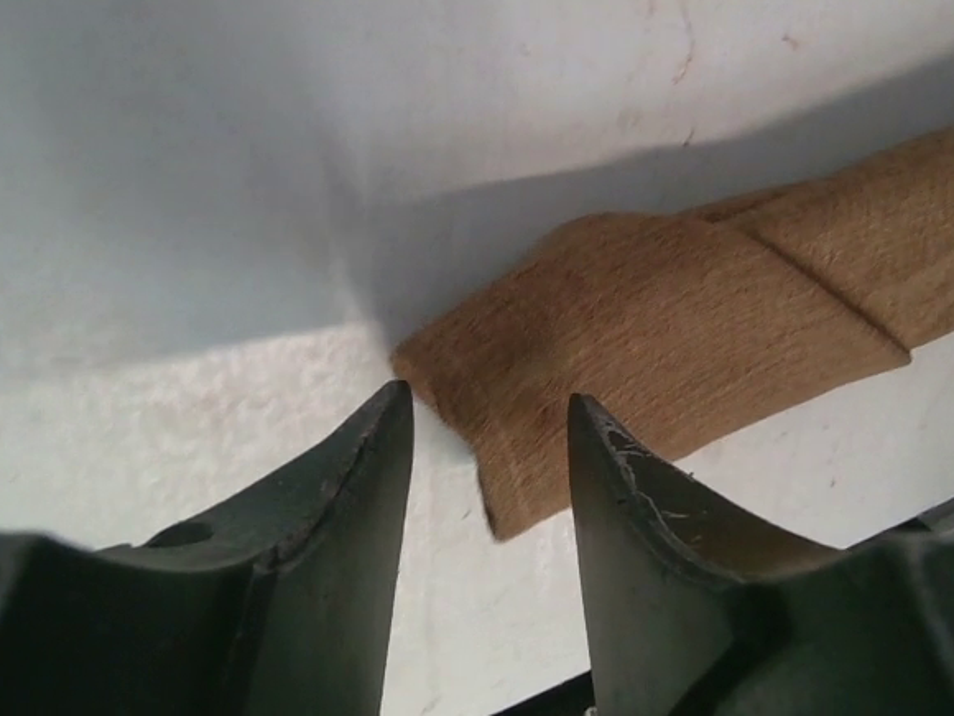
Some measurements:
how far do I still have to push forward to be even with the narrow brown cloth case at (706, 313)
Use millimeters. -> Approx. 30 mm.
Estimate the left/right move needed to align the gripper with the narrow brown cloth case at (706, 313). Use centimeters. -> Approximately 5.3 cm to the right.
